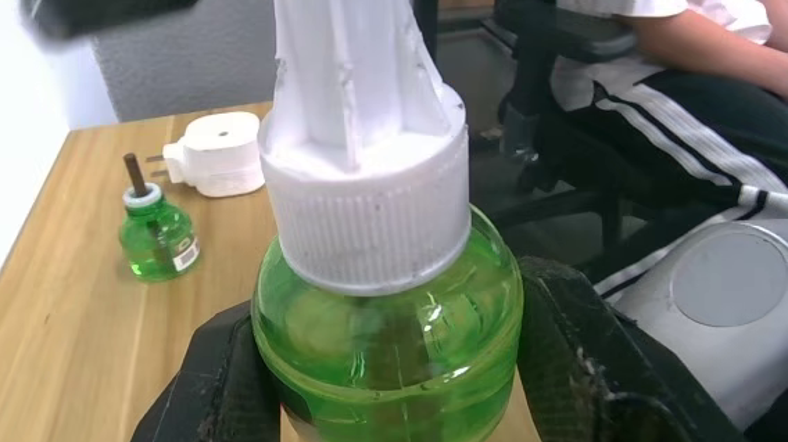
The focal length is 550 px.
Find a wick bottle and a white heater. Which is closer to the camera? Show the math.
Wick bottle: pixel (157, 230), depth ≈ 32.2 cm
White heater: pixel (226, 160), depth ≈ 38.3 cm
Depths: 32.2 < 38.3
Closer: wick bottle
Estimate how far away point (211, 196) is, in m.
0.40
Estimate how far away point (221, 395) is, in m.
0.07
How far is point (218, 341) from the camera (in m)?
0.08
